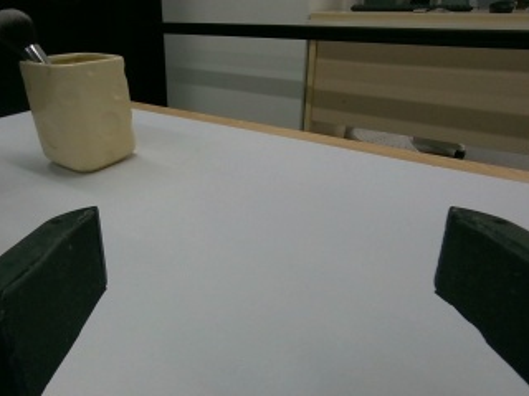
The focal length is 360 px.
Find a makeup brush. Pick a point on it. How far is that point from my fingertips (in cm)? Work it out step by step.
Where the fingertips would meet: at (265, 218), depth ~ 11.2 cm
Makeup brush: at (15, 30), depth ~ 33.5 cm
Ahead = object depth - fingertip depth = 33.5 - 11.2 = 22.3 cm
Right of the fingertips ~ -21.7 cm
Down from the fingertips ~ -16.4 cm
Distance = sqrt(ahead**2 + right**2 + down**2) = sqrt(22.3**2 + (-21.7)**2 + (-16.4)**2) = 35.2 cm
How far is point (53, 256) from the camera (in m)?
0.07
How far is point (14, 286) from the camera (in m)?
0.06
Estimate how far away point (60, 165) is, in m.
0.39
